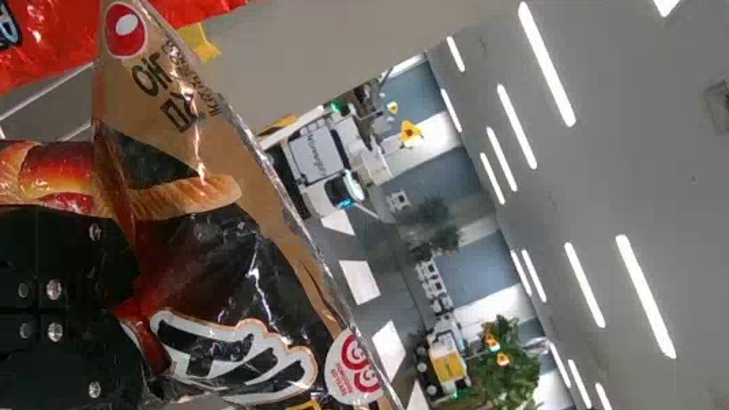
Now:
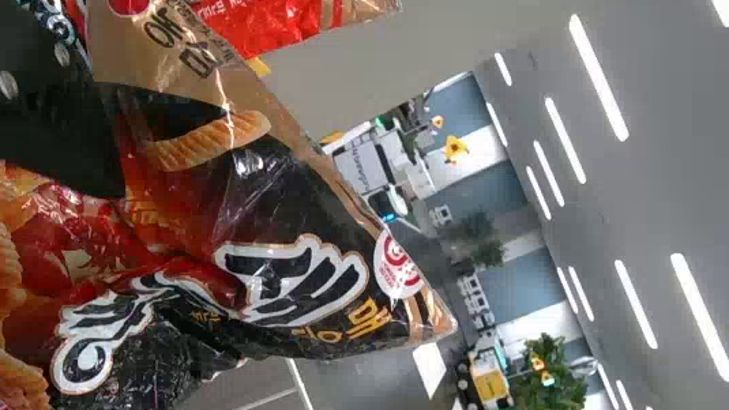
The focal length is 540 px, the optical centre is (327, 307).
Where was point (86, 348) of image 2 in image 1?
moved
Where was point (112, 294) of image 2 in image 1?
moved
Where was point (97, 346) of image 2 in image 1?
moved
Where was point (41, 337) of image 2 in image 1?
moved
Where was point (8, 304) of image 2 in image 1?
moved
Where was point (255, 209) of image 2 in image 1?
moved
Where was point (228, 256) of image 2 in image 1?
moved
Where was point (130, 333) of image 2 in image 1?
moved
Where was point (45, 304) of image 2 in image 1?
moved
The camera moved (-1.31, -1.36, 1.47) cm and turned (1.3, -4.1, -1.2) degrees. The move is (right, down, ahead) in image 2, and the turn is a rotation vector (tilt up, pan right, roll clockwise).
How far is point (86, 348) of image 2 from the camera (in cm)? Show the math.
Match in image 1: it moved, so can't triangulate
Depth by eye ~ 17.8 cm
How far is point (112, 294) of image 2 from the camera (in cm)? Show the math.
Match in image 1: it moved, so can't triangulate
Depth by eye ~ 17.4 cm
